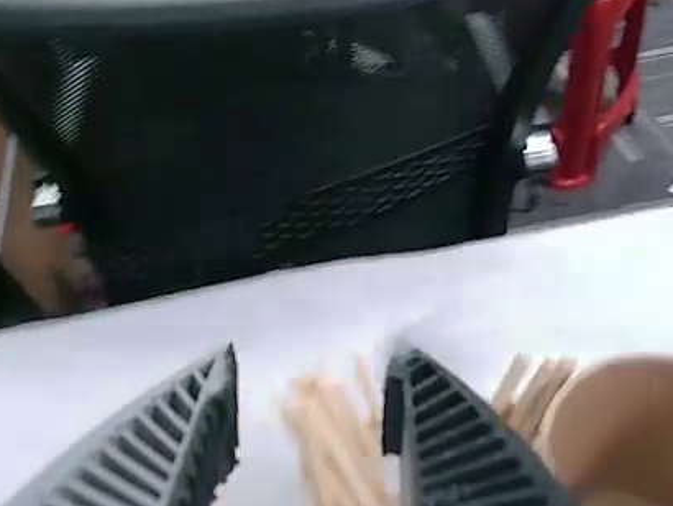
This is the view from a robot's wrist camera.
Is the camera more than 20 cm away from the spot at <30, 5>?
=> yes
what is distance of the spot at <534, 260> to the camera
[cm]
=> 48.5 cm
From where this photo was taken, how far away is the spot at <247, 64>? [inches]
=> 19.6 in
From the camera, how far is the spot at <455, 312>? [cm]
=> 46.2 cm
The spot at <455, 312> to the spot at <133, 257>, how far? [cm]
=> 37.2 cm
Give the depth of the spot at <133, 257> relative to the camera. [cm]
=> 71.5 cm
